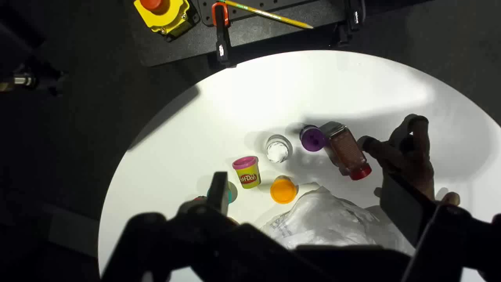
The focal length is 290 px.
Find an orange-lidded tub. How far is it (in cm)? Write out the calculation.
Position in the image: (283, 190)
Opposite edges: (273, 181), (293, 199)
Size in pixels = √((293 - 273)² + (199 - 181)²) = 27 px
Real size ≈ 5.2 cm
Distance from the camera = focal length × real size / size in pixels = 290 × 5.2 / 27 = 55.9 cm
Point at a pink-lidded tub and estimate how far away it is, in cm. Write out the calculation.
Position in the image: (247, 172)
Opposite edges: (244, 157), (248, 188)
Size in pixels = √((248 - 244)² + (188 - 157)²) = 31 px
Real size ≈ 6.6 cm
Distance from the camera = focal length × real size / size in pixels = 290 × 6.6 / 31 = 61.7 cm
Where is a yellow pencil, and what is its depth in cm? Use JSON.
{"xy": [270, 15], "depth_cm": 57.6}
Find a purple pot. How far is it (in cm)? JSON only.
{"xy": [313, 138], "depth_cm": 53.8}
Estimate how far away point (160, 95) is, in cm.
148.4
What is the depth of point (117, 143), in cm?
155.9
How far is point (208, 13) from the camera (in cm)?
60.8
